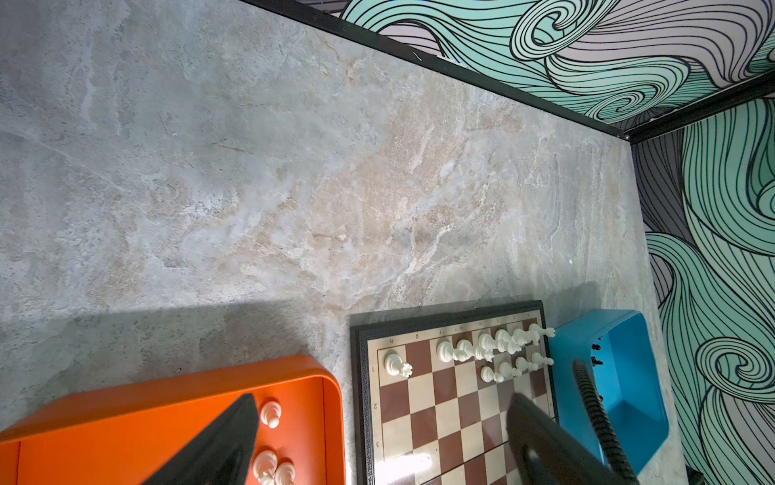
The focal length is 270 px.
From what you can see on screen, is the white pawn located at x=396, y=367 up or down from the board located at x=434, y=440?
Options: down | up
up
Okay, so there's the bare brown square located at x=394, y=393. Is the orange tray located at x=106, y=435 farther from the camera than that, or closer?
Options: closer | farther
closer
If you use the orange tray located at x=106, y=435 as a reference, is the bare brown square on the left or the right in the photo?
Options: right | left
right
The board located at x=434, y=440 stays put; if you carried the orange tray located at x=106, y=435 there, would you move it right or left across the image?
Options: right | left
right
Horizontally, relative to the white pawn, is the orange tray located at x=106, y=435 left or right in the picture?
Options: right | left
left
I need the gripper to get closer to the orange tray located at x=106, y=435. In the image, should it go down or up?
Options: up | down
down
